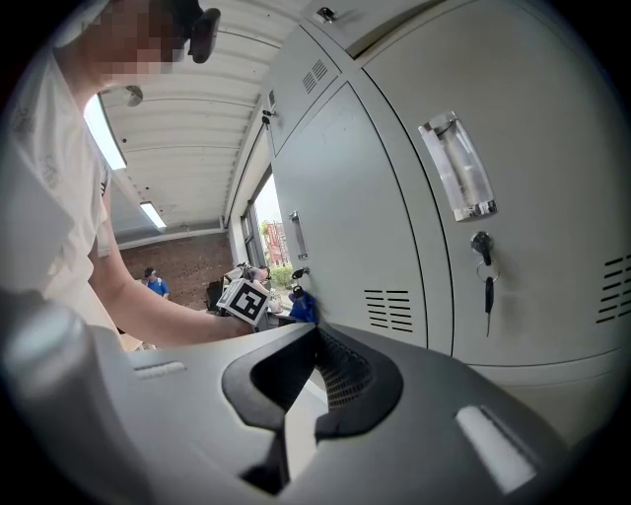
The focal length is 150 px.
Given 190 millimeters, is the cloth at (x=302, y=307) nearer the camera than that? no
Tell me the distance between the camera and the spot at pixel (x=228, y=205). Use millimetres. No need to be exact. approximately 3162 millimeters
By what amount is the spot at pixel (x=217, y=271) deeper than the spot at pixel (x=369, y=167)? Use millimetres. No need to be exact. approximately 3806 millimeters
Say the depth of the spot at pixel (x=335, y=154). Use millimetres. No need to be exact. approximately 207 millimeters
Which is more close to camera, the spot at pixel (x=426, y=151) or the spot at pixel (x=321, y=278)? the spot at pixel (x=426, y=151)
